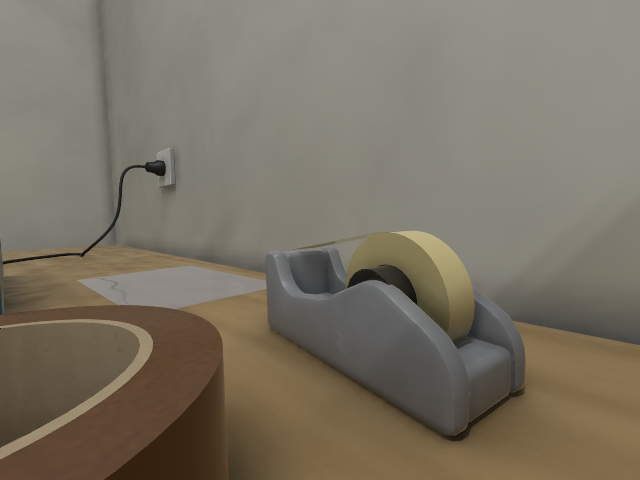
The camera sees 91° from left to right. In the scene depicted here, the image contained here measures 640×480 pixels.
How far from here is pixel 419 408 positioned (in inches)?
4.72

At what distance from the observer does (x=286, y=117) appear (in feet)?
1.429

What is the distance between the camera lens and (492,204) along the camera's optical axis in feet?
0.853

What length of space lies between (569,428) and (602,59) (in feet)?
0.755

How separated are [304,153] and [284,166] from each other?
0.044 meters

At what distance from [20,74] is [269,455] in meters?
1.351

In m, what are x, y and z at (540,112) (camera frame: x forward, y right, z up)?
(0.233, 0.164, 0.095)

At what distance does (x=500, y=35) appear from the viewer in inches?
9.77

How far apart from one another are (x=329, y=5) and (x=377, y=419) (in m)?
0.423

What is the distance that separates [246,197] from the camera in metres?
0.519

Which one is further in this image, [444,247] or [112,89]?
[112,89]

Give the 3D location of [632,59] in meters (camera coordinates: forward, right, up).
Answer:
(0.198, 0.197, 0.114)

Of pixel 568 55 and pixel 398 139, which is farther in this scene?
pixel 398 139

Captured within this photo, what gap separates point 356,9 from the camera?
34.2 cm

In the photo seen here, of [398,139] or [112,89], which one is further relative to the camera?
[112,89]

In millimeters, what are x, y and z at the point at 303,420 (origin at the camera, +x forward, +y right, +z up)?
(124, -7, -71)

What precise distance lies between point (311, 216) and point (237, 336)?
22.6 centimetres

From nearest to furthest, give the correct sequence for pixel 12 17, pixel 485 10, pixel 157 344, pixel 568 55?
pixel 157 344 < pixel 568 55 < pixel 485 10 < pixel 12 17

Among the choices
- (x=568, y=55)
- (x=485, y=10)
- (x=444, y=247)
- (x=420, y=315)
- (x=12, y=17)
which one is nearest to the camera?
(x=420, y=315)

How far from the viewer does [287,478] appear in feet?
0.318

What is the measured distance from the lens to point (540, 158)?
235 millimetres

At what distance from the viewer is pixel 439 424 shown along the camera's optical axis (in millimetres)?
113

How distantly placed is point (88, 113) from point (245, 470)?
1.334 m
